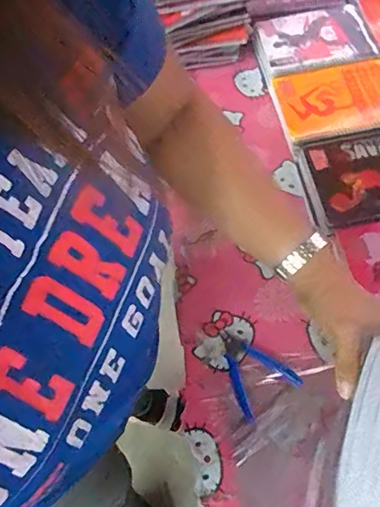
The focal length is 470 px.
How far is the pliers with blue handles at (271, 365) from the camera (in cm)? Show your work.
Edge pixels: (222, 335), (303, 382)
Real size ≈ 12.5 cm
Size in pixels = sqrt((303 - 222)^2 + (382 - 335)^2) = 94 px
Depth = focal length * real size / size in pixels = 470 * 12.5 / 94 = 62.5 cm
